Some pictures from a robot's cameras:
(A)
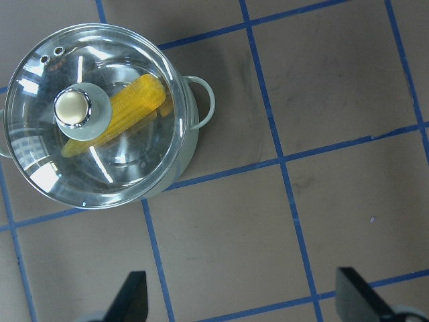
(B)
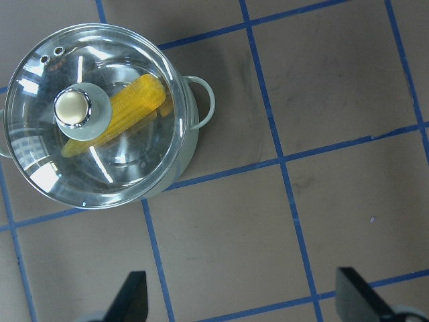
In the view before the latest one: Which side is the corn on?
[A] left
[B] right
A
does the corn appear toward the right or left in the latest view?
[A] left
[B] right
A
